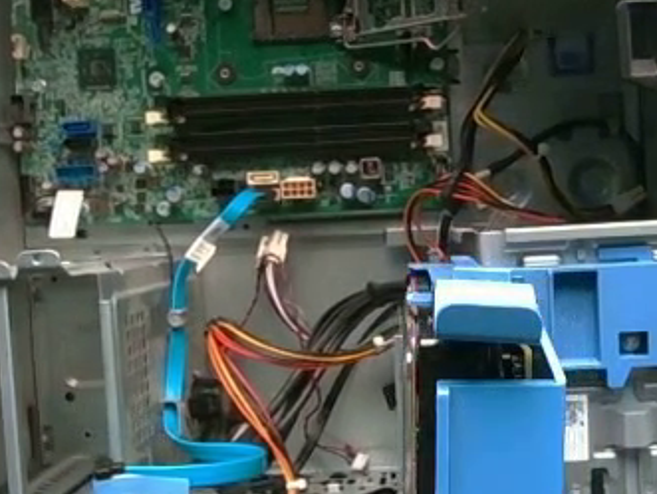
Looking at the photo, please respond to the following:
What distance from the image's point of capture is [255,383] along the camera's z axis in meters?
0.420

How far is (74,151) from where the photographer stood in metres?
0.454

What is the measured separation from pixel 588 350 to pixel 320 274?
0.655 ft

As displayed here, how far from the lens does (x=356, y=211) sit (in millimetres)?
438

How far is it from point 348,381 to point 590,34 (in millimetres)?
240

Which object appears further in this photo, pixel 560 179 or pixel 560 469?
pixel 560 179

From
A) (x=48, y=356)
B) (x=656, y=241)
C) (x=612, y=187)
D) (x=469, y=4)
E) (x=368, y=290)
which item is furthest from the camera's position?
(x=48, y=356)

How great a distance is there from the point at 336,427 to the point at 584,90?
0.240m

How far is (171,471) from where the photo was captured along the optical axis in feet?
0.950

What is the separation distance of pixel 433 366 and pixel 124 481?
198 millimetres

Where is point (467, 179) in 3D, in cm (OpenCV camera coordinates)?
(7.1, -3.4, 39.6)

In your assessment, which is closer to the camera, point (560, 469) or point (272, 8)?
point (560, 469)

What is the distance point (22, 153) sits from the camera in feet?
1.499

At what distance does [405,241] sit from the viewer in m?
0.436

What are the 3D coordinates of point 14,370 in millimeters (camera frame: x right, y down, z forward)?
(-122, 48, 323)

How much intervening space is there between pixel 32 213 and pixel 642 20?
33.8 cm

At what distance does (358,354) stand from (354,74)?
15.4cm

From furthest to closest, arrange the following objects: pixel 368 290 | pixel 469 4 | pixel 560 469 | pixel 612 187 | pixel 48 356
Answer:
pixel 48 356, pixel 612 187, pixel 368 290, pixel 469 4, pixel 560 469

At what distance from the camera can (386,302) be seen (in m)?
0.399

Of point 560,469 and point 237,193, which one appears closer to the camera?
point 560,469

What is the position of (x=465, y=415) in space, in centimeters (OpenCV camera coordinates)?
(2.0, 2.5, 11.5)

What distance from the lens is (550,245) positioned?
0.286 m

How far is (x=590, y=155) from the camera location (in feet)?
1.413
